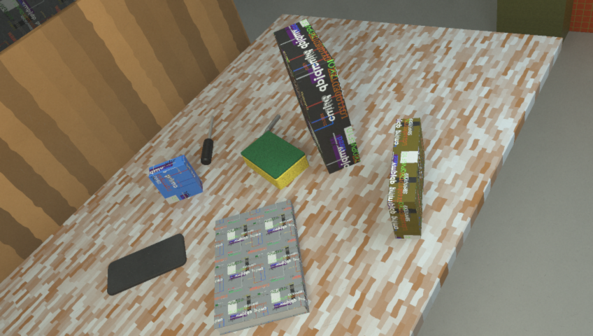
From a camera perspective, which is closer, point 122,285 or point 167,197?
point 122,285

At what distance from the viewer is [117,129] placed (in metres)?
1.19

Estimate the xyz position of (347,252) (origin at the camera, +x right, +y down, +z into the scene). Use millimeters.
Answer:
(78, 128, 687)

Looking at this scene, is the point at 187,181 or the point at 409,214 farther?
the point at 187,181

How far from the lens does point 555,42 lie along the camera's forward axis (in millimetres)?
875

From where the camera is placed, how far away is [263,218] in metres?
0.75

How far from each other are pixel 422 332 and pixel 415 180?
0.97 meters

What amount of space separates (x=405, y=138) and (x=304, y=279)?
263 millimetres

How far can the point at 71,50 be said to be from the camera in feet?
3.43

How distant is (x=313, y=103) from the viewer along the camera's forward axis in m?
0.70

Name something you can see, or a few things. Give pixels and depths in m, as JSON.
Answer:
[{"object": "book", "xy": [258, 269], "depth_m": 0.687}, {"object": "box", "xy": [407, 179], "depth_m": 0.633}, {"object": "sponge", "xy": [275, 159], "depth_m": 0.821}, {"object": "screwdriver", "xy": [208, 146], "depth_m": 0.931}]

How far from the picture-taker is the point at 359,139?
2.778 feet

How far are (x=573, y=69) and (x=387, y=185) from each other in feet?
5.68

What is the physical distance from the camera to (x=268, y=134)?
877 mm

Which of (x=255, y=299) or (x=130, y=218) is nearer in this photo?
(x=255, y=299)

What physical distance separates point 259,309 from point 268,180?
0.26m

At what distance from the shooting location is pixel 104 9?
1.08 meters

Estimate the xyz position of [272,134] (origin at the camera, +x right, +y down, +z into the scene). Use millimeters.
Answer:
(-47, -64, 872)
